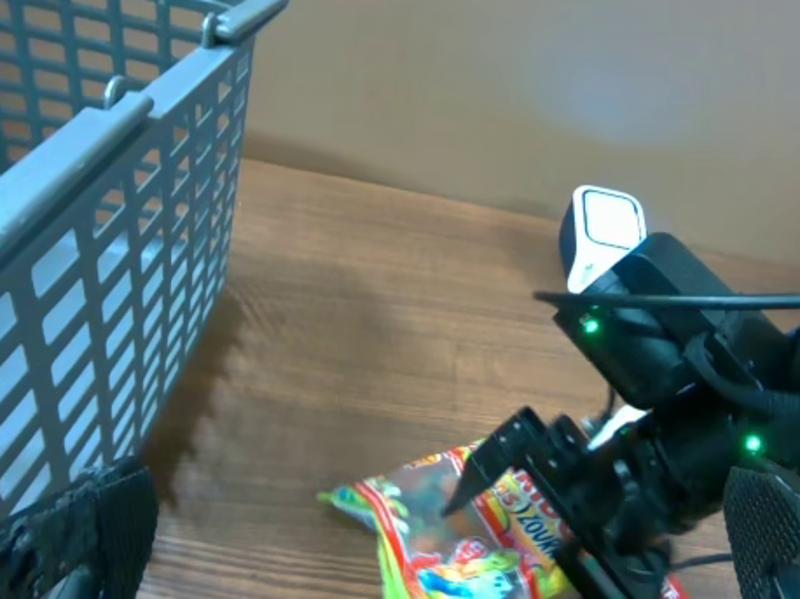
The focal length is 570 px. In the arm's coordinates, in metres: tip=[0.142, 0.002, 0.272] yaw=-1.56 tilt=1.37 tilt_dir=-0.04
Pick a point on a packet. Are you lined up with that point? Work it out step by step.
Packet: pixel (474, 554)
Spot straight below the gripper: below the image
Error right in the image: about 0.081 m
Error up in the image: about 0.127 m
Image right, in the arm's axes = (cos(yaw), sin(yaw)) = (cos(-1.56), sin(-1.56)) = (0.011, -1.000)
Image up, in the arm's axes = (-sin(yaw), cos(yaw)) = (1.000, 0.011)
Move = error right * image right + error up * image up = 0.081 * (0.011, -1.000) + 0.127 * (1.000, 0.011) = (0.128, -0.080) m
New position = tip + move = (0.142, 0.002) + (0.128, -0.080) = (0.270, -0.078) m
Distance to move = sqrt(0.128^2 + (-0.080)^2) = 0.151 m
Lined up (within 0.02 m)? 0.151 >= 0.02, so no
